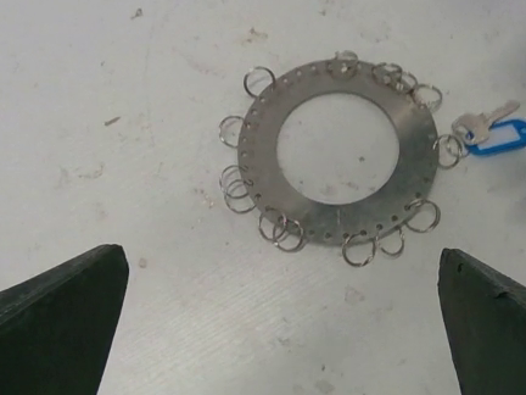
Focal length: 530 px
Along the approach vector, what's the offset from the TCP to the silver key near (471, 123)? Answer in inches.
8
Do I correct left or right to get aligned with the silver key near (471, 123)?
right
